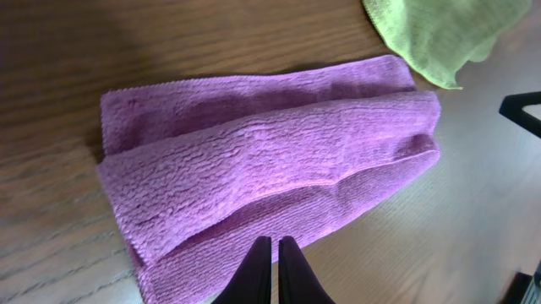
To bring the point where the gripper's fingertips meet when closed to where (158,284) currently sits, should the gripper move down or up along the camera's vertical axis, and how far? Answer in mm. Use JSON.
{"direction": "down", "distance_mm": 32}

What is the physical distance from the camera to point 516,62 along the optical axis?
19.20 inches

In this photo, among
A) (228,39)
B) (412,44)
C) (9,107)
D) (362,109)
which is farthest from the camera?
(412,44)

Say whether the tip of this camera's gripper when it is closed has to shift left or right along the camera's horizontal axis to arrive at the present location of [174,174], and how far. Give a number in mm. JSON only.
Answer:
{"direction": "left", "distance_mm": 46}

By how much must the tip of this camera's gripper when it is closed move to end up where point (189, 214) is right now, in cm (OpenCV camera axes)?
(-4.0, -0.2, 4.2)

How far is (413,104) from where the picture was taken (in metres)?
0.25

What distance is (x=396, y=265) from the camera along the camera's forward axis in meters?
0.29

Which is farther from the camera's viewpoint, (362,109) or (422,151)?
(422,151)

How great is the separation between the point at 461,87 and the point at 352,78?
0.741 ft

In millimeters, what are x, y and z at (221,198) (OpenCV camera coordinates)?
(-28, 25, 150)

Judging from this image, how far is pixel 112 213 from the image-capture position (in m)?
0.15

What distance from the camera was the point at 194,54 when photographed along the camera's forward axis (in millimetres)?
171

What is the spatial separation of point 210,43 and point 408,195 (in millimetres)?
259

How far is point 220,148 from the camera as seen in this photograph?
0.481ft

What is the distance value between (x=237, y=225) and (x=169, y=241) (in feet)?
0.14

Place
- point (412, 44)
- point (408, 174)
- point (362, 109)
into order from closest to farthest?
point (362, 109), point (408, 174), point (412, 44)

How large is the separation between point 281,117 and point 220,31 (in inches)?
2.79

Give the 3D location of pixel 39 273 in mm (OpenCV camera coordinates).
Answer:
(-113, 58, 132)

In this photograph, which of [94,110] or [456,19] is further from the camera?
[456,19]

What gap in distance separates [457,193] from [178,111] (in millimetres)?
381

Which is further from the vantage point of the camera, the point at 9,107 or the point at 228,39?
the point at 228,39

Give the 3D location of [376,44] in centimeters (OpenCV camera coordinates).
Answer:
(10.3, -10.7, 26.9)

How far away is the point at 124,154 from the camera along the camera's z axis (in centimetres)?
13.1

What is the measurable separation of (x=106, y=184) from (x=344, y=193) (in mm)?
163

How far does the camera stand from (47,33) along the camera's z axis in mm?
131

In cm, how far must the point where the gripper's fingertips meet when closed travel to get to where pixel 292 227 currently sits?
9.3

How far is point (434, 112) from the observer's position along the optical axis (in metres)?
0.27
